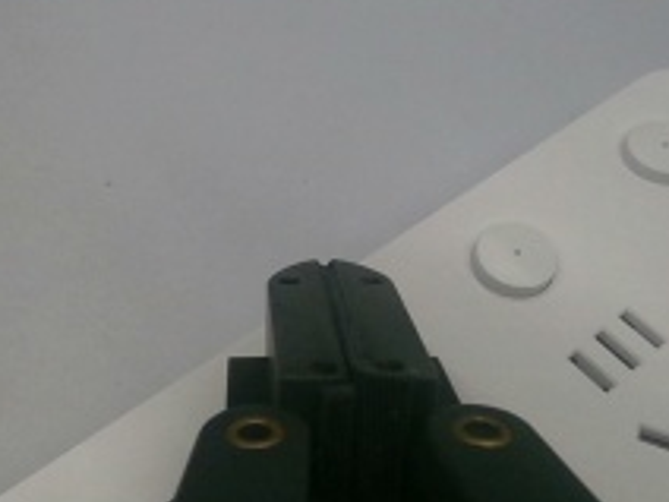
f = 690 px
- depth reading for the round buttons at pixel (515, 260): 4.8 in
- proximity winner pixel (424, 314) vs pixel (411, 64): pixel (424, 314)
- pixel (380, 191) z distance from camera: 6.9 in
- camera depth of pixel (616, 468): 4.1 in
